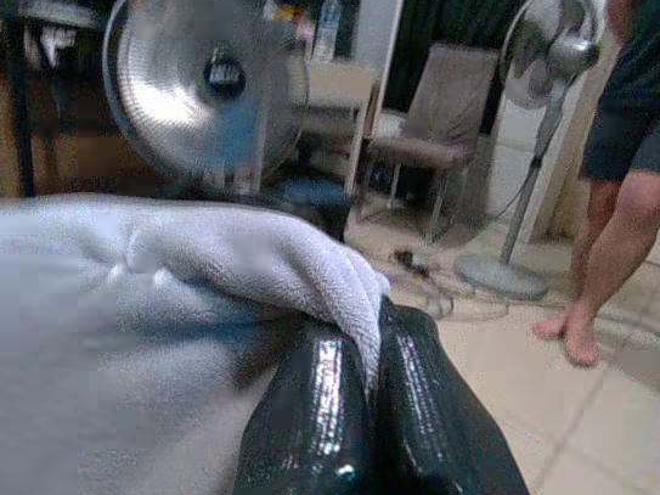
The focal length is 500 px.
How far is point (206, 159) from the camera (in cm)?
102.0
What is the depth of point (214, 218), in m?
0.11
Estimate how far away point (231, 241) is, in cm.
9.9
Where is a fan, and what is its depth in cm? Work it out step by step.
Location: (207, 79)
Edge pixels: (106, 87), (306, 87)
Span in the image = 306 - 106 = 200 px
Physical span ≈ 42.6 cm
Distance = focal length * physical span / span in the image = 500 * 42.6 / 200 = 106.5 cm
